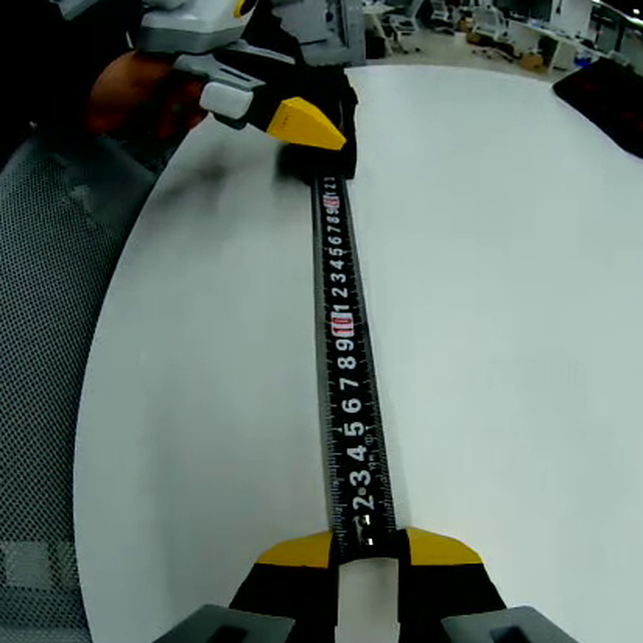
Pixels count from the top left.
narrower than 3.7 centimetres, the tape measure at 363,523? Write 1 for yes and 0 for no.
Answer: 1
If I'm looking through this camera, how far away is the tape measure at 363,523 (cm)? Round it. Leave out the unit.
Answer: 11
